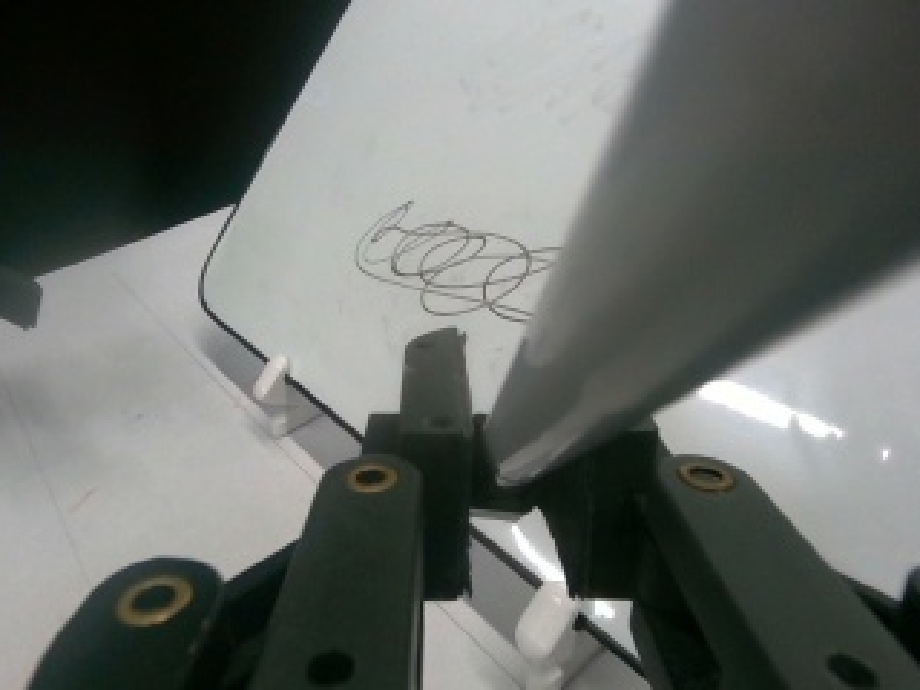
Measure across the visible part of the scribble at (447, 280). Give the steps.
Actual span ≈ 3.7 cm
Opposite edges: (436, 316), (464, 228)
Span in the image = √((464 - 436)² + (316 - 228)²) = 92 px
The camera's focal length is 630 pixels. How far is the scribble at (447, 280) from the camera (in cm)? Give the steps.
Distance = focal length · actual span / span in the image = 630 · 3.7 / 92 = 25.3 cm
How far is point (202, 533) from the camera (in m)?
0.258
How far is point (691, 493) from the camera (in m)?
0.068
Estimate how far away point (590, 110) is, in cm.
23.0
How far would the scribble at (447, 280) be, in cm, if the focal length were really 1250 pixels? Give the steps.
Distance = focal length · actual span / span in the image = 1250 · 3.7 / 92 = 50.3 cm
